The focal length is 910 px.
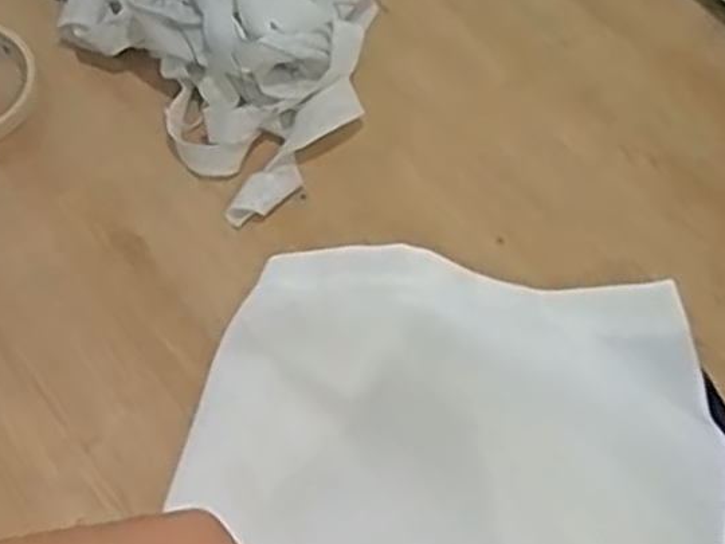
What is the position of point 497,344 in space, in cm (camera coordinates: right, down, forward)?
(6.0, 3.2, 44.4)

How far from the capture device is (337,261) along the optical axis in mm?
443

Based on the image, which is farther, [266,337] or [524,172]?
[524,172]

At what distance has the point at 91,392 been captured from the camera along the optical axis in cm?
44.5

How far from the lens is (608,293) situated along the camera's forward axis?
46.5 cm

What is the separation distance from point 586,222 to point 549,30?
0.135 m

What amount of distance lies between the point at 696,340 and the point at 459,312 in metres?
0.124

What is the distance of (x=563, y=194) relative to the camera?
0.519m

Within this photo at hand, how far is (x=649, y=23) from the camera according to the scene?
581 mm

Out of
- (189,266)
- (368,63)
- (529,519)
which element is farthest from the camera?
(368,63)

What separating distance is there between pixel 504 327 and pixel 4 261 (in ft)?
0.833

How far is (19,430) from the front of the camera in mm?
432

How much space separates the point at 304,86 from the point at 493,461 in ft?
0.707

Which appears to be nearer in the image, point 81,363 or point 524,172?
point 81,363

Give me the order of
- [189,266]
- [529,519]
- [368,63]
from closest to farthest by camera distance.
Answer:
[529,519]
[189,266]
[368,63]

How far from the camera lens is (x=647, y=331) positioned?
1.502 ft

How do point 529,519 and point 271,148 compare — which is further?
point 271,148

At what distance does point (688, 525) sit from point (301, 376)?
0.564 feet

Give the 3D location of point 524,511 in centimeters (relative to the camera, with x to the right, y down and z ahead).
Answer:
(6.8, 10.3, 43.2)

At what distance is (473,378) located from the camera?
1.448 ft

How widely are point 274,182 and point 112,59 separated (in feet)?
0.448

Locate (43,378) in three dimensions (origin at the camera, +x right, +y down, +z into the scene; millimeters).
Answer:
(-159, 54, 443)

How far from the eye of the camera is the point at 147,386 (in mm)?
452
